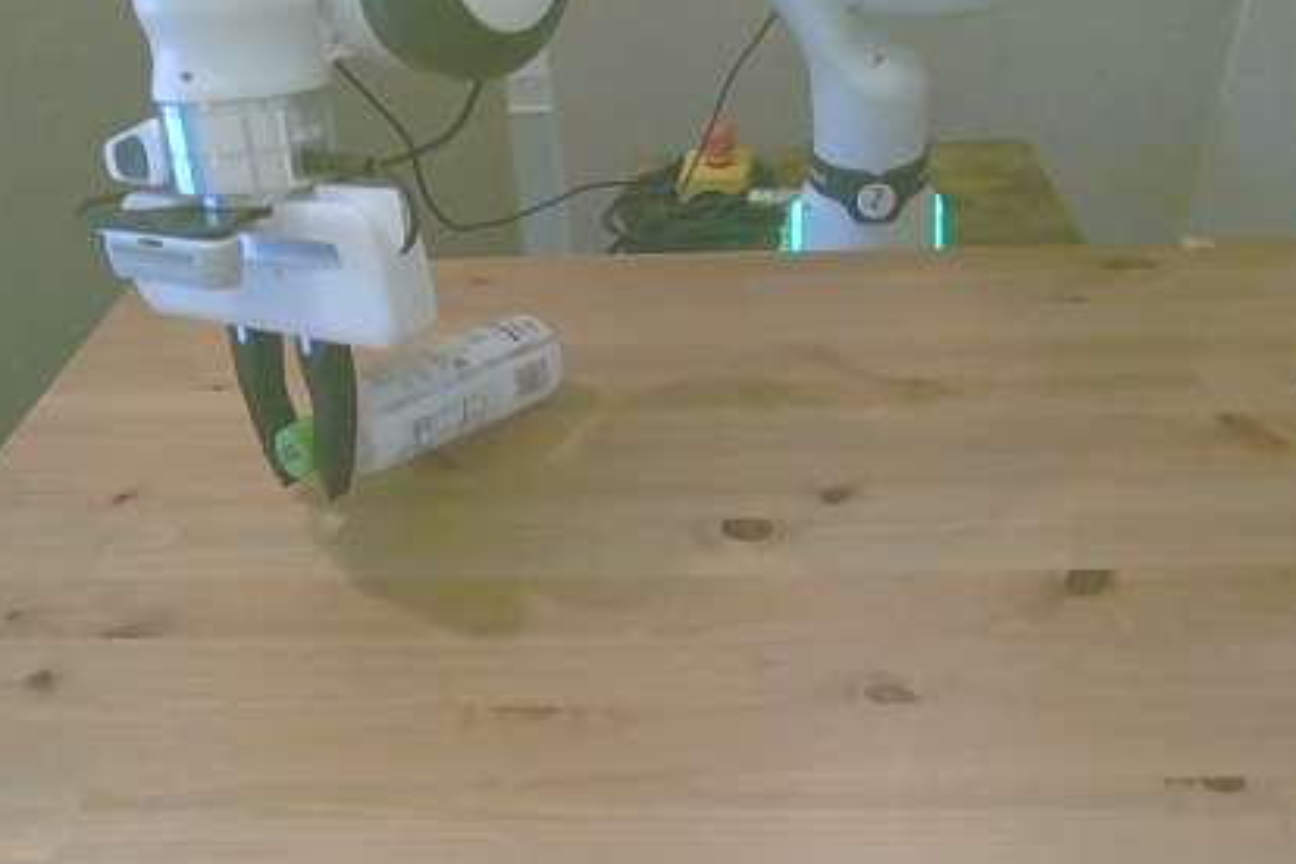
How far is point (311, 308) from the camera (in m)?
0.629
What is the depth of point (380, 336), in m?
0.610
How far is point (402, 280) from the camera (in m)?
0.608
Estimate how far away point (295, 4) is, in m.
0.596
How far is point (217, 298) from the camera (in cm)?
66.6
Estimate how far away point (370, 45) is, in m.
0.613
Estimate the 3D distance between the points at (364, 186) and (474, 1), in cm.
10.8
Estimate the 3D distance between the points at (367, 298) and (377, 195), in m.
0.051
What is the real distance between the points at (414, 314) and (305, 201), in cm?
7.7
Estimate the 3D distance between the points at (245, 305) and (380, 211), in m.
0.112
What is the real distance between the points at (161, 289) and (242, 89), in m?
0.161
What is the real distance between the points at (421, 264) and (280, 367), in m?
0.133
